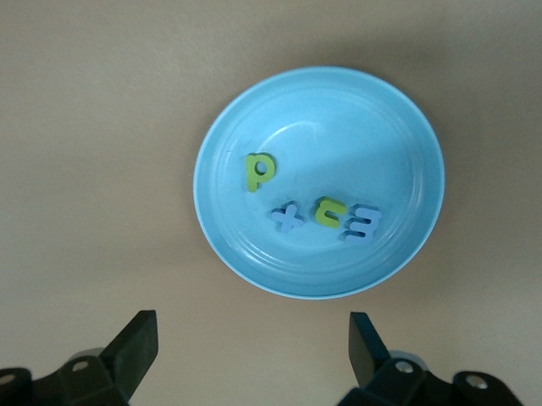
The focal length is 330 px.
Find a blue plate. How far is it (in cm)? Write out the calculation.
Pixel: (255, 101)
Edge pixels: (193, 183), (444, 183)
Size in the image = 444 - 193 = 251 px
True size ≈ 19.7 cm
Distance = focal length * true size / size in the image = 330 * 19.7 / 251 = 25.9 cm
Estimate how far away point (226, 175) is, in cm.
27.8
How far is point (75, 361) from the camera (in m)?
0.104
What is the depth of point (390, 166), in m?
0.271
